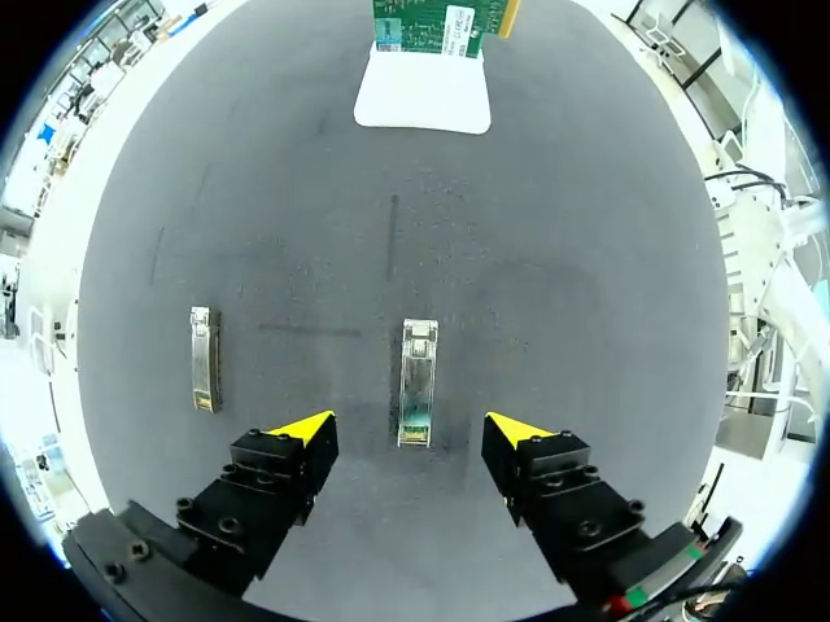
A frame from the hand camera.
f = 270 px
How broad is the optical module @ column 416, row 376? 1.5 cm.
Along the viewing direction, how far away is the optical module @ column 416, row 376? 11.4 cm.
